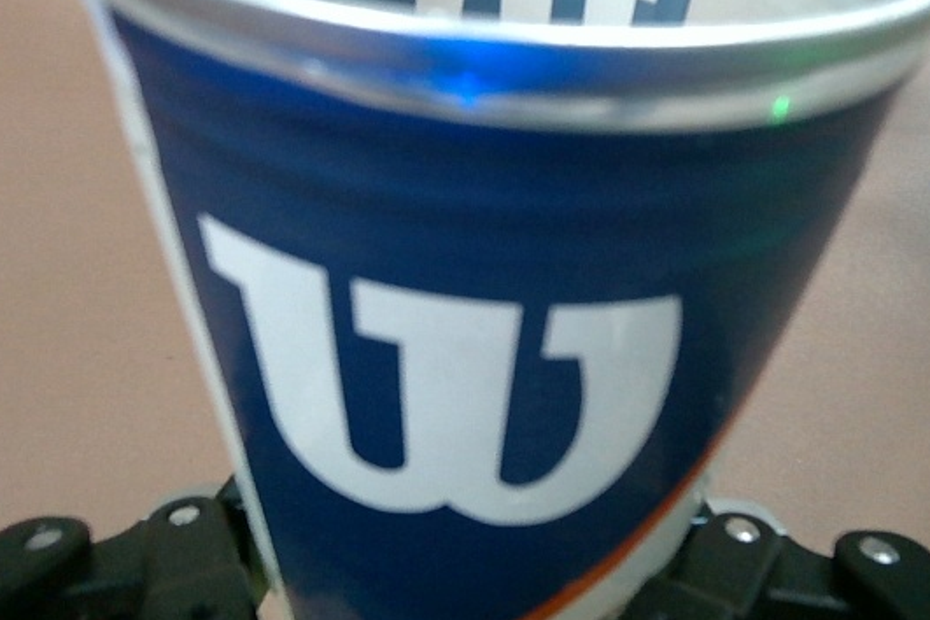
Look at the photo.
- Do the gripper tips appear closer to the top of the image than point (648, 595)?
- yes
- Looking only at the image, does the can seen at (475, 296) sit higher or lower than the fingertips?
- higher
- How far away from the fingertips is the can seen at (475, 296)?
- approx. 10.8 cm
